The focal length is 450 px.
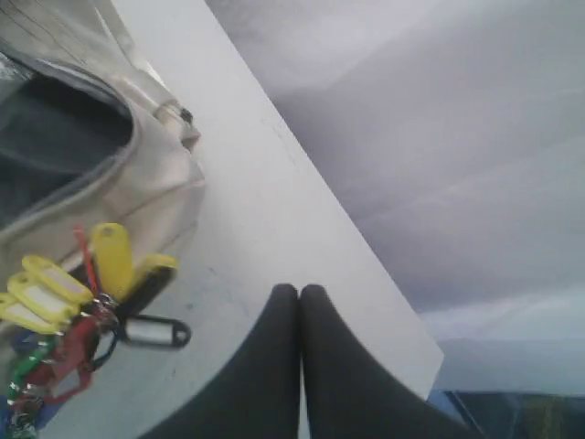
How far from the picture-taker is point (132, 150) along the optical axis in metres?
0.318

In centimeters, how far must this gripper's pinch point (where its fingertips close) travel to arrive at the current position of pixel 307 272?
52.3

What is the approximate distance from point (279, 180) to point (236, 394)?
1.946 ft

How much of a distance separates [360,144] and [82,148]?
49.3cm

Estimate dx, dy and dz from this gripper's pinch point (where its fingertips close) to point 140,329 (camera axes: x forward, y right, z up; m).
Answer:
(0.184, -0.103, -0.053)

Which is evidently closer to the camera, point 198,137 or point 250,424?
point 250,424

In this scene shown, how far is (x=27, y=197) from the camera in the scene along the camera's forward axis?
0.286 m

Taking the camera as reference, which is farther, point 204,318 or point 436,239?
point 436,239

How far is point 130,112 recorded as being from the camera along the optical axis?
0.326 metres

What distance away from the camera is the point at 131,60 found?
1.768 feet

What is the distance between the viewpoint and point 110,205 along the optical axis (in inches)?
12.38

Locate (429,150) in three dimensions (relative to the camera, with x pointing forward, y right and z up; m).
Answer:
(0.671, 0.204, 0.074)

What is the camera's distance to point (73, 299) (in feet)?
0.914

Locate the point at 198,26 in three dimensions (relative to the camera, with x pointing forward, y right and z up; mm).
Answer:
(663, -136, 255)

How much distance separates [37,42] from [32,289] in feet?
0.887

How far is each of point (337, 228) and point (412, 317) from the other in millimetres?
202

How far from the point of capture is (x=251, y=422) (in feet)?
0.204

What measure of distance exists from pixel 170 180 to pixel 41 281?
10.5 cm

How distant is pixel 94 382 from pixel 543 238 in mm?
599

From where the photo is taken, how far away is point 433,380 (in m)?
0.730

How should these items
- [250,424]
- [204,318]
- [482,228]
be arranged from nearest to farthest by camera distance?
[250,424] < [204,318] < [482,228]

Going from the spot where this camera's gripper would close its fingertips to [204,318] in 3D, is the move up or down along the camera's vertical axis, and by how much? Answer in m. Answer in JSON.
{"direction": "down", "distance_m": 0.102}

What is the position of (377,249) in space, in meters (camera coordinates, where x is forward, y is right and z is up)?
(0.849, 0.160, -0.093)

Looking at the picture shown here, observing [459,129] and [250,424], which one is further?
[459,129]

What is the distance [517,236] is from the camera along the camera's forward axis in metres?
0.669

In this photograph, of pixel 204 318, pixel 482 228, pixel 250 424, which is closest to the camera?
pixel 250 424

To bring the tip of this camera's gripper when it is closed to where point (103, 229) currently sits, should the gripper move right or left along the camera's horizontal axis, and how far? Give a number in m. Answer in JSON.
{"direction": "left", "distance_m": 0.128}
